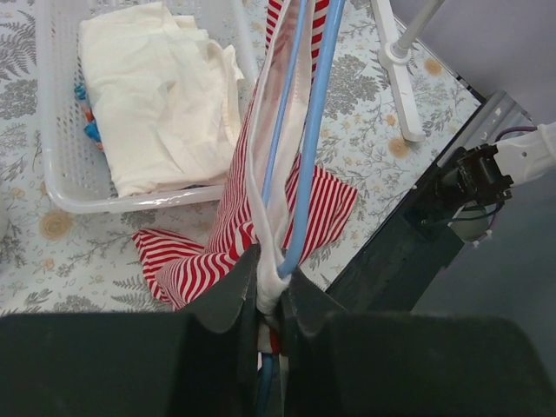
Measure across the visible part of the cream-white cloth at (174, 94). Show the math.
Physical size ≈ 20.2 cm
Opposite edges: (93, 109), (237, 84)
Size in pixels = √((237 - 93)² + (109 - 84)²) = 146 px
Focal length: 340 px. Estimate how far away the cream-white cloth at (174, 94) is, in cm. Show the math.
Depth = focal length × physical size / size in pixels = 340 × 20.2 / 146 = 47.0 cm
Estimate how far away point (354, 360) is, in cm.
3.5
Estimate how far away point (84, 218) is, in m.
0.468
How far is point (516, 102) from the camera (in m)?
0.707
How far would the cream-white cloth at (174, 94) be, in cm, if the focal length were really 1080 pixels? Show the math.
Depth = focal length × physical size / size in pixels = 1080 × 20.2 / 146 = 149.4 cm
